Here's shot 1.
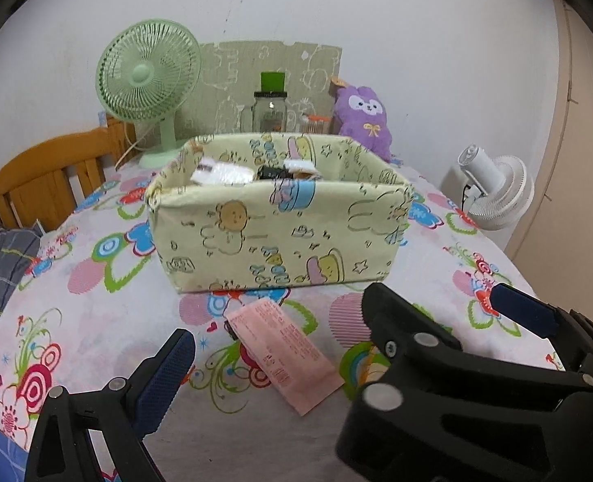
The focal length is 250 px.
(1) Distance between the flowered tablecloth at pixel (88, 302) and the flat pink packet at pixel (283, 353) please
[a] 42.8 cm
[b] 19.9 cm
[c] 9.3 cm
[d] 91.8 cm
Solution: [b] 19.9 cm
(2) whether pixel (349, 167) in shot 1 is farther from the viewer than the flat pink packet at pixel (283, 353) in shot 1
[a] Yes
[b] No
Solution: [a] Yes
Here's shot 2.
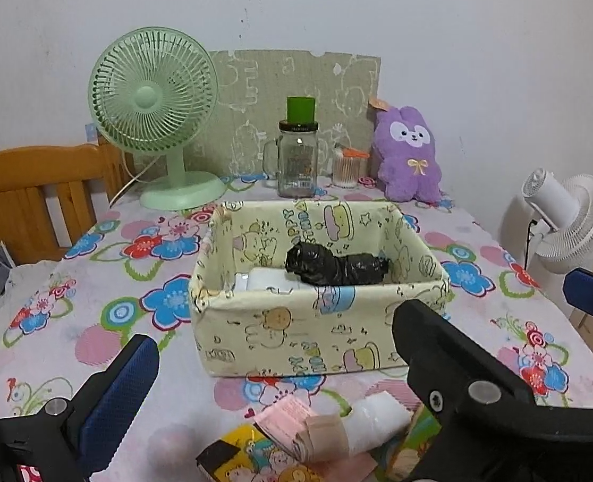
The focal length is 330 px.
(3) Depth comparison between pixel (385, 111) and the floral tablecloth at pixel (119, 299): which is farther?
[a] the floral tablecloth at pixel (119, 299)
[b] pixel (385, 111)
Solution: [b] pixel (385, 111)
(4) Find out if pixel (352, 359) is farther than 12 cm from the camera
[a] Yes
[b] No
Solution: [a] Yes
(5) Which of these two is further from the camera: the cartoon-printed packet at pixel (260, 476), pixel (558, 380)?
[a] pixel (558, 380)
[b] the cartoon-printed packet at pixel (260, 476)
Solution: [a] pixel (558, 380)
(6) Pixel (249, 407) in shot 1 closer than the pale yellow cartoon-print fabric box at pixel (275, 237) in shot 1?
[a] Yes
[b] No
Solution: [a] Yes
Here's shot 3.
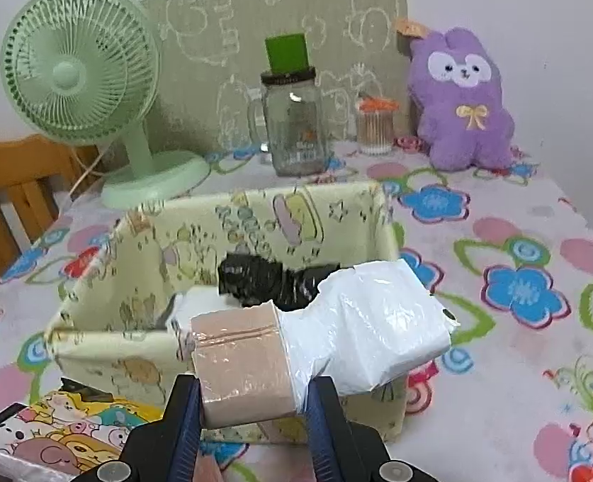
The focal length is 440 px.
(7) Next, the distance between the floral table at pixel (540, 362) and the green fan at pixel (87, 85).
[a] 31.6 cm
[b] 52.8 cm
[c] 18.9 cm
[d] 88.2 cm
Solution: [b] 52.8 cm
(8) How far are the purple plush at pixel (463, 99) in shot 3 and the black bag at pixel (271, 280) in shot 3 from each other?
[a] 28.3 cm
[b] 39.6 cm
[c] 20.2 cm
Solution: [b] 39.6 cm
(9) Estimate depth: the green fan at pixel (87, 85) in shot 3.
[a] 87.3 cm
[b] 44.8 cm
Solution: [b] 44.8 cm
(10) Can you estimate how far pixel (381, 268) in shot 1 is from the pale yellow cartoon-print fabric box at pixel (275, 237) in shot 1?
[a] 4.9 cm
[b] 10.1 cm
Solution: [b] 10.1 cm
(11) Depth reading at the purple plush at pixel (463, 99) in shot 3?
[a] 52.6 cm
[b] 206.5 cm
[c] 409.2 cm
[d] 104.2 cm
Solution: [a] 52.6 cm
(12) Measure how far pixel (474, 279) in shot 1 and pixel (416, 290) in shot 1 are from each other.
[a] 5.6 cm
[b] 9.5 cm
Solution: [b] 9.5 cm
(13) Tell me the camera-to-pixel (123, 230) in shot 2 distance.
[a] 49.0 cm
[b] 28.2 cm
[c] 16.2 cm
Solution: [a] 49.0 cm
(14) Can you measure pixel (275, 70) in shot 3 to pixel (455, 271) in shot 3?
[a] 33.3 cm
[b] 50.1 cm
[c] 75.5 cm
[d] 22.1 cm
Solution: [a] 33.3 cm
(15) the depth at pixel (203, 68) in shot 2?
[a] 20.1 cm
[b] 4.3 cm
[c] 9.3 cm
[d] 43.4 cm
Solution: [d] 43.4 cm
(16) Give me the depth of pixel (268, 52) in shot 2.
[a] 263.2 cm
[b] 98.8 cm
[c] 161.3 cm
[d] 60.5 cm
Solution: [d] 60.5 cm
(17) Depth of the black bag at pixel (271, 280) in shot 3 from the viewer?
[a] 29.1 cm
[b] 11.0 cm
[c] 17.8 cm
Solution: [a] 29.1 cm
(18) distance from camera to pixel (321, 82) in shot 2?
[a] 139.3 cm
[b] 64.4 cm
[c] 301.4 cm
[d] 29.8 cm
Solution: [b] 64.4 cm
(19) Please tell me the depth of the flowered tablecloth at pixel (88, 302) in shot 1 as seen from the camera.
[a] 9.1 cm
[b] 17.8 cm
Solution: [b] 17.8 cm
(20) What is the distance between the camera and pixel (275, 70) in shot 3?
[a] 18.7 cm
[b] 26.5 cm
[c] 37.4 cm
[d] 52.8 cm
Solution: [d] 52.8 cm
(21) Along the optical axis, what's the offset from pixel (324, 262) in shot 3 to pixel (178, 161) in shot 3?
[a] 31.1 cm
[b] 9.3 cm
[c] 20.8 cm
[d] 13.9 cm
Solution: [a] 31.1 cm
